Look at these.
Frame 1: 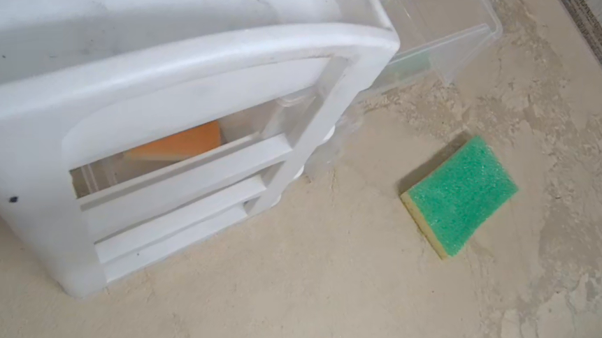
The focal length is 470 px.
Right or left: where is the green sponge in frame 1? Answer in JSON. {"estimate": "right"}
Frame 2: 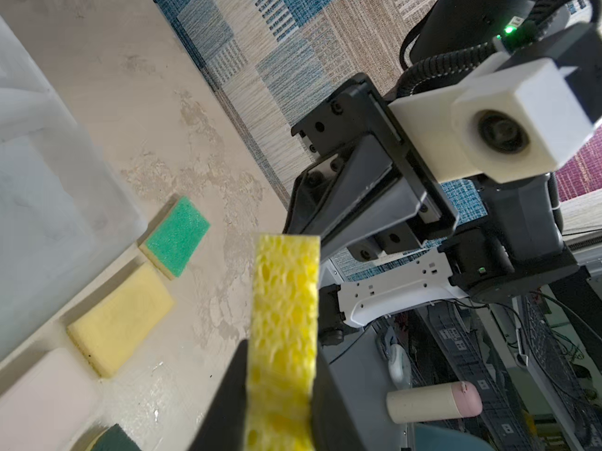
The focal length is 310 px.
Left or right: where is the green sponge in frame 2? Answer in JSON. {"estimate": "left"}
